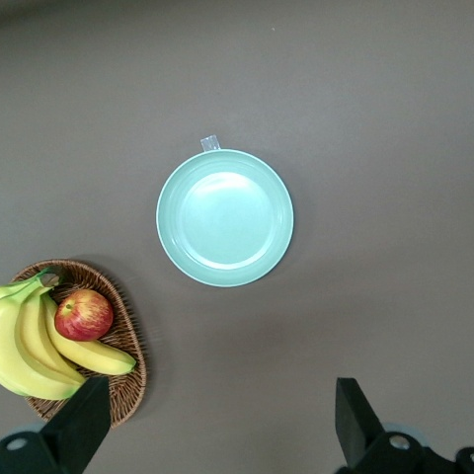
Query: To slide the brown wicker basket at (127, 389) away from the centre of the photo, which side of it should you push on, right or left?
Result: right
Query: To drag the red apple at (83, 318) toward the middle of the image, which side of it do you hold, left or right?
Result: right
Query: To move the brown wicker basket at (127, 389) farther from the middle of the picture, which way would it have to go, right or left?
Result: left
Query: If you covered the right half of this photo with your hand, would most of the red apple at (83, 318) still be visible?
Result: yes
